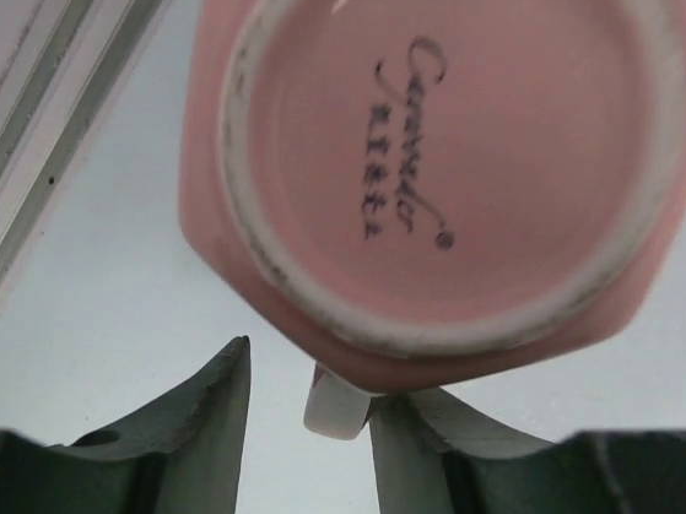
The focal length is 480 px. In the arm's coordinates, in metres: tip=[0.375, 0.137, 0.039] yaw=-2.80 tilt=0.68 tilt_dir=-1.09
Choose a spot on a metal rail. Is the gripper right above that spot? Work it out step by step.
Metal rail: at (16, 180)
Where the gripper would land: (316, 326)
Gap right in the image ≈ -0.112 m
Gap up in the image ≈ 0.053 m
Image right, in the arm's axes = (cos(yaw), sin(yaw)) = (cos(-2.80), sin(-2.80)) = (-0.942, -0.335)
Image up, in the arm's axes = (-sin(yaw), cos(yaw)) = (0.335, -0.942)
Move = gap right × image right + gap up × image up = -0.112 × (-0.942, -0.335) + 0.053 × (0.335, -0.942) = (0.123, -0.012) m
Goal = tip + move = (0.375, 0.137) + (0.123, -0.012) = (0.498, 0.125) m
Length of the move = √(0.123² + (-0.012)²) = 0.124 m
Lined up (within 0.02 m)? 0.124 ≥ 0.02, so no
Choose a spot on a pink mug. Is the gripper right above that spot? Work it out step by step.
Pink mug: at (444, 155)
Where the gripper would land: (316, 326)
Gap right in the image ≈ 0.026 m
Gap up in the image ≈ 0.053 m
Image right, in the arm's axes = (cos(yaw), sin(yaw)) = (cos(-2.80), sin(-2.80)) = (-0.942, -0.335)
Image up, in the arm's axes = (-sin(yaw), cos(yaw)) = (0.335, -0.942)
Move = gap right × image right + gap up × image up = 0.026 × (-0.942, -0.335) + 0.053 × (0.335, -0.942) = (-0.007, -0.059) m
Goal = tip + move = (0.375, 0.137) + (-0.007, -0.059) = (0.368, 0.078) m
Length of the move = √((-0.007)² + (-0.059)²) = 0.059 m
Lined up (within 0.02 m)? 0.059 ≥ 0.02, so no
